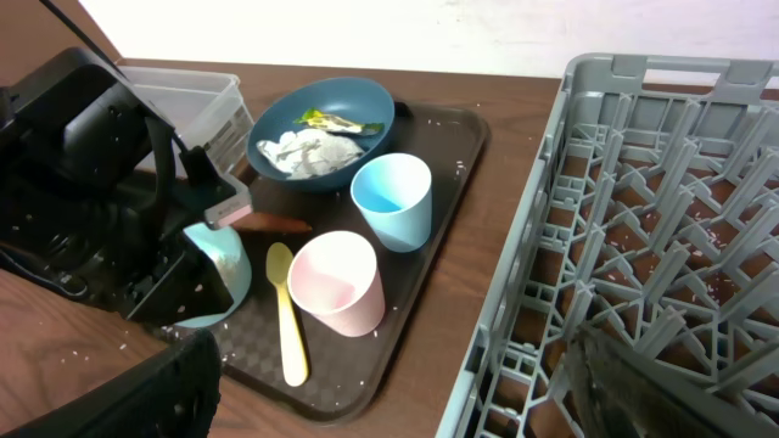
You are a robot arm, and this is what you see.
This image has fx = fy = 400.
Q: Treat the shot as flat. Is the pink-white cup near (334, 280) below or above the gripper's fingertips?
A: above
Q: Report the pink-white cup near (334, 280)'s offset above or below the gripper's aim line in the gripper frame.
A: 0.136 m down
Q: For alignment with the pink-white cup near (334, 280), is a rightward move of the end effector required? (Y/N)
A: N
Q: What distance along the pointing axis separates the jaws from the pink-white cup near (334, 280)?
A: 0.239 m
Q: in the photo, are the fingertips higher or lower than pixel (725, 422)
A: higher
